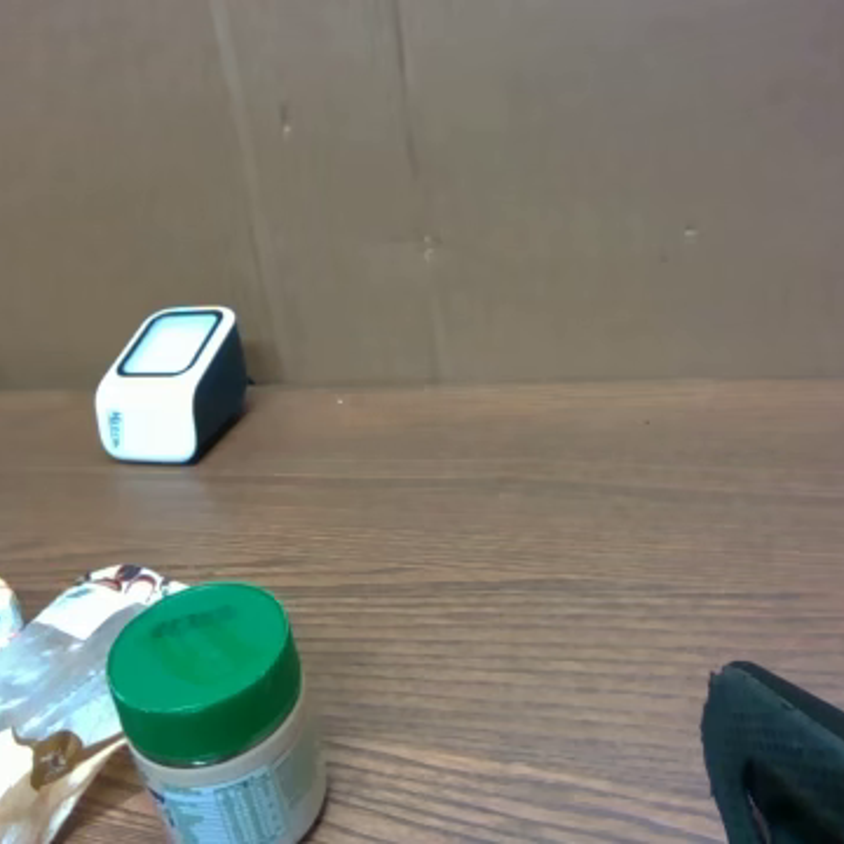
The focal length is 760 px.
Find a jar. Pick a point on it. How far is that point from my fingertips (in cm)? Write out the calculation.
Where the fingertips would meet: pixel (341, 697), depth ≈ 9.5 cm
Jar: pixel (205, 669), depth ≈ 25.5 cm
Forward = object depth − fingertip depth = 25.5 − 9.5 = 16.0 cm
Right of the fingertips ≈ -4.6 cm
Down from the fingertips ≈ 4.9 cm
Total distance = √(forward² + right² + down²) = √(16.0² + (-4.6)² + 4.9²) = 17.4 cm
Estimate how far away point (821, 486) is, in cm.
43.1
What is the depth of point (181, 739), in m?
0.243
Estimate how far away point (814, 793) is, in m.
0.076
